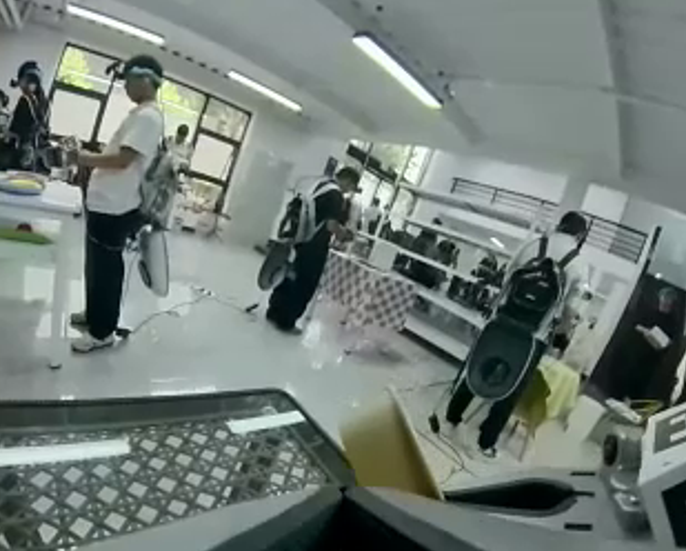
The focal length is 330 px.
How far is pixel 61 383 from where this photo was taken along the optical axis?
49.40 inches

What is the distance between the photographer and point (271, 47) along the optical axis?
156.27 inches

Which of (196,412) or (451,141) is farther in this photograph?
(451,141)

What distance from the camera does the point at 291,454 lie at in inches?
20.63

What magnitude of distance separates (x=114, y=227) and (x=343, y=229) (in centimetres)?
164.3

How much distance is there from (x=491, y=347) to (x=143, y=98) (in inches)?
92.47

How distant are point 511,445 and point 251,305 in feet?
8.63

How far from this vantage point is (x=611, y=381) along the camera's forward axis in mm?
4362

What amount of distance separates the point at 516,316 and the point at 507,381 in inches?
15.03

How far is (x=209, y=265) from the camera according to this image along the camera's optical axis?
4120mm

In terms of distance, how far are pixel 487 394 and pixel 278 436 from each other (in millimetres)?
1649

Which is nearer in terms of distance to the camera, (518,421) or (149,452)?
(149,452)

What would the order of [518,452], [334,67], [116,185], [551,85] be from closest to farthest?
[116,185]
[518,452]
[551,85]
[334,67]

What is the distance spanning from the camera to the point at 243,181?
5490mm

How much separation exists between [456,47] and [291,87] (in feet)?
8.53

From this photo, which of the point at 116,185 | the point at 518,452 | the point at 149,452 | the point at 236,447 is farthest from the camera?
the point at 518,452

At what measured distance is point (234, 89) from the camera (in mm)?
5107

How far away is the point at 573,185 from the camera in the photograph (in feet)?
11.67

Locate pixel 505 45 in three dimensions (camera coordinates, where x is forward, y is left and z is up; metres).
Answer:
(2.406, -1.320, 1.936)

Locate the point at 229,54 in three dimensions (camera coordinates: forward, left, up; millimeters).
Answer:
(4159, 1522, 3077)

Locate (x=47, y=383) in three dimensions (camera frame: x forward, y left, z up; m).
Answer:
(1.212, 1.391, -0.463)

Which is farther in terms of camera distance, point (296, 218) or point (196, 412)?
point (296, 218)

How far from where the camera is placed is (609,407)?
2.67 metres
